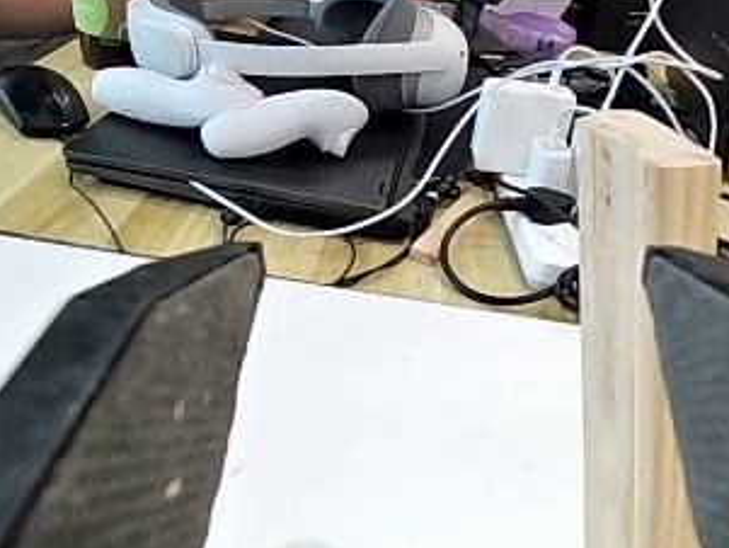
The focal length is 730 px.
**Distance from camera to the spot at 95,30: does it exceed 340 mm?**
Yes.

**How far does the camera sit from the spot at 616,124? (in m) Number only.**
0.158

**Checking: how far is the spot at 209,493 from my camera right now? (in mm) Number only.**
89

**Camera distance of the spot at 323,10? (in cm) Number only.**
75.6

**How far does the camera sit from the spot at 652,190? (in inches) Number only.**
5.5

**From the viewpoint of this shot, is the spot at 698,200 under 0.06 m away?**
No.

